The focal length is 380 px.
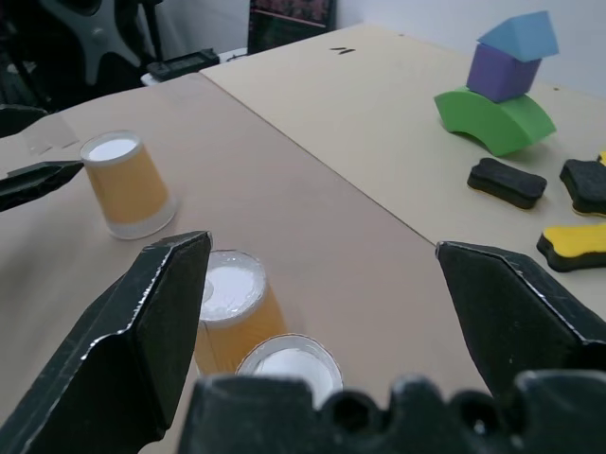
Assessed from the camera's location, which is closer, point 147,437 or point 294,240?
point 147,437

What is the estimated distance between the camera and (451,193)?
39.9cm

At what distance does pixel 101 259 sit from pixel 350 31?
0.769 meters

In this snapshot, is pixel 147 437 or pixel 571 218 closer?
pixel 147 437

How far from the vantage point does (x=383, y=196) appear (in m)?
0.407

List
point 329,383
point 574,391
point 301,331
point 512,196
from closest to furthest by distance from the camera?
point 574,391, point 329,383, point 301,331, point 512,196

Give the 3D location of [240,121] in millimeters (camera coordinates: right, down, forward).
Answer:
(-85, -158, 563)

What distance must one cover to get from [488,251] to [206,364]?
0.192 m

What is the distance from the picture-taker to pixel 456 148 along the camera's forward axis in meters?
0.458

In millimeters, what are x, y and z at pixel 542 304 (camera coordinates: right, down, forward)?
(43, 14, 64)

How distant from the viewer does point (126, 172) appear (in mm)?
342

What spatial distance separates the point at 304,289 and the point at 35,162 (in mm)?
427

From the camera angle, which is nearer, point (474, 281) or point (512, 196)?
point (474, 281)

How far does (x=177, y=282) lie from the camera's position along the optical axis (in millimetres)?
75

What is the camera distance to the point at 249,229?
1.250 ft

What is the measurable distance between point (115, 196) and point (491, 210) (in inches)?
14.50

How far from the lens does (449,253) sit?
98 millimetres

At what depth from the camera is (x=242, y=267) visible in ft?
0.749

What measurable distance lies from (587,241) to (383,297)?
180mm

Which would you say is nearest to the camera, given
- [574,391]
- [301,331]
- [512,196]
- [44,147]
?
[574,391]

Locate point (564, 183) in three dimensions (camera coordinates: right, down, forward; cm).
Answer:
(28.2, -4.6, 39.0)

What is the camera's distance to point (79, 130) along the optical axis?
568mm
